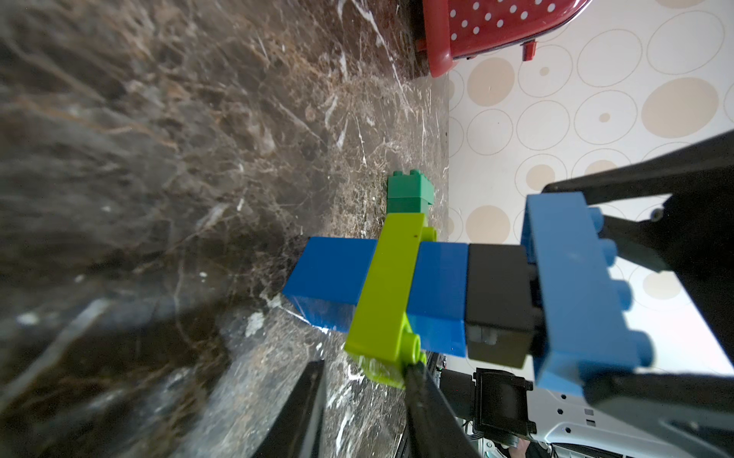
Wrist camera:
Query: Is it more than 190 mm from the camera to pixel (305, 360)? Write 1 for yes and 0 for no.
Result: 0
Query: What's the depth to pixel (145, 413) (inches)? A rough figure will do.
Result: 3 in
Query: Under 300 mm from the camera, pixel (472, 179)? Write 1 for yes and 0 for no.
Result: 0
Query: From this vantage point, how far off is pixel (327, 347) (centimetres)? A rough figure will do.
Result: 15 cm
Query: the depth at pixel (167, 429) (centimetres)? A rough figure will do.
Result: 7 cm
